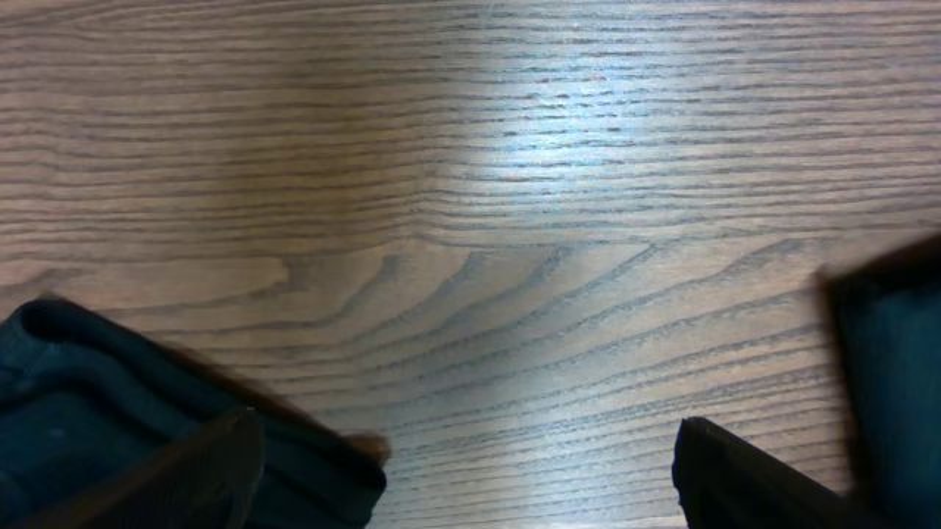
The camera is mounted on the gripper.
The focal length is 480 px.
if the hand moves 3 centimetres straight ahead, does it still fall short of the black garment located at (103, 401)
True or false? True
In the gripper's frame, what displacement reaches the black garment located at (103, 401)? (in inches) Go 5.2 inches to the left, 1.9 inches down and 2.4 inches forward.
